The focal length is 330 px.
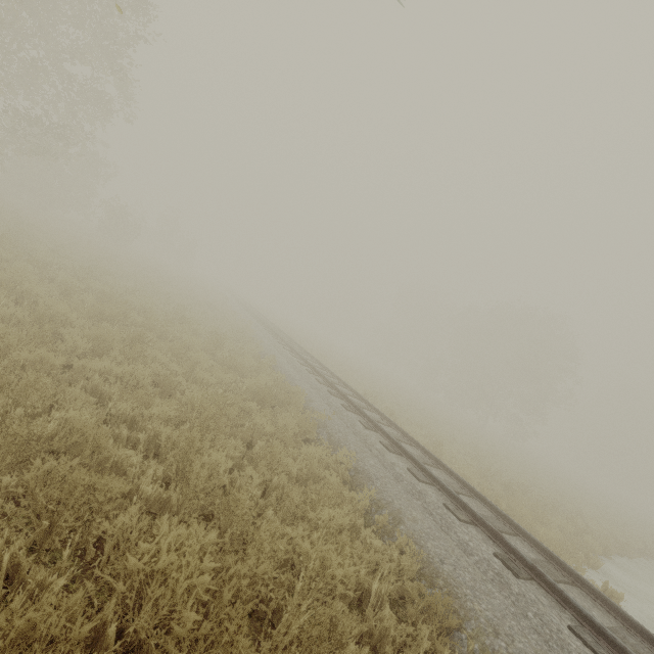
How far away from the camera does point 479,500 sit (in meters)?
8.09

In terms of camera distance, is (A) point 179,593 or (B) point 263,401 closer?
(A) point 179,593

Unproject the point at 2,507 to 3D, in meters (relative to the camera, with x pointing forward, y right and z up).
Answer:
(2.99, -2.96, -1.65)

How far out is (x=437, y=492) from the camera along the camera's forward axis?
7.35m

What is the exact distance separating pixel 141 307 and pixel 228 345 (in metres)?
3.20

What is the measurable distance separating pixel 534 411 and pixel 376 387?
62.0 feet

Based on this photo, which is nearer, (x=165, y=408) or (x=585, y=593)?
(x=165, y=408)

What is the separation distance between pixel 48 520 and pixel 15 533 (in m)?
0.53

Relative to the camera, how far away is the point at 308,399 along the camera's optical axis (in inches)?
408

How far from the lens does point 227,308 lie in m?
24.2

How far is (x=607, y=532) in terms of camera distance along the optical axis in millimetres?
14945

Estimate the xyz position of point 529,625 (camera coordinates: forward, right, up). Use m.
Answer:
(4.40, 2.73, -4.02)

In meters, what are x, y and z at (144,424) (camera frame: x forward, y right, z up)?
(4.83, -2.70, -1.44)

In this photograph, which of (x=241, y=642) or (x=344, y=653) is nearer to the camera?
(x=241, y=642)

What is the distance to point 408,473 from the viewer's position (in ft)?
24.8

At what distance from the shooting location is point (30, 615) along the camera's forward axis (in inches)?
72.9

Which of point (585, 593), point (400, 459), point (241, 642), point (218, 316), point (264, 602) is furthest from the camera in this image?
point (218, 316)

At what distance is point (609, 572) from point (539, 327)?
3143cm

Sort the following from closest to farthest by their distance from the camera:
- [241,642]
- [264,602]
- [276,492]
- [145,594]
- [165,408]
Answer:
[241,642], [145,594], [264,602], [276,492], [165,408]
